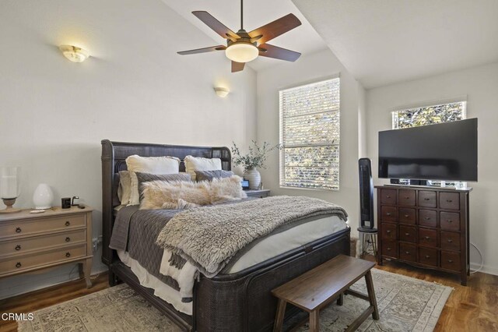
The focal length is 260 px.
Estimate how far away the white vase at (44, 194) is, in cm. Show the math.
Endpoints: (43, 183), (43, 209)
True span: about 26.3 cm
Span in the image = 209 - 183 = 26 px
Distance = focal length * true span / span in the image = 260 * 26.3 / 26 = 263.0 cm
